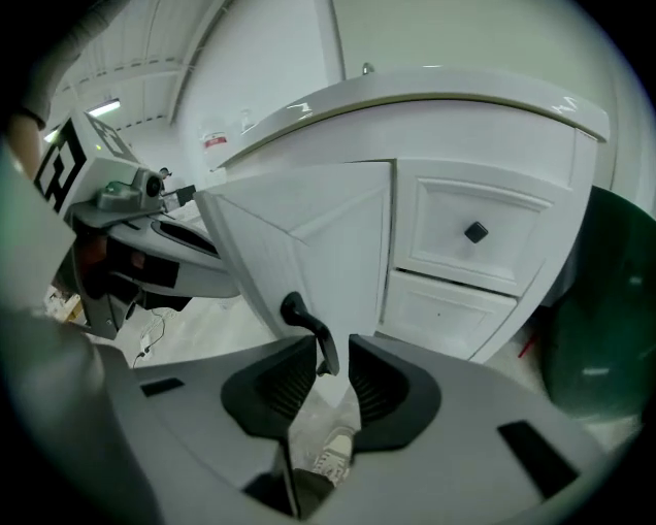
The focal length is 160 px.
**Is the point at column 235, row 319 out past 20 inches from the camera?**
Yes.

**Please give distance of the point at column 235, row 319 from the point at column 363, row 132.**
Estimated: 39.2 inches.

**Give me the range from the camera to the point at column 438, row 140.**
It's roughly 6.3 inches from the lens.

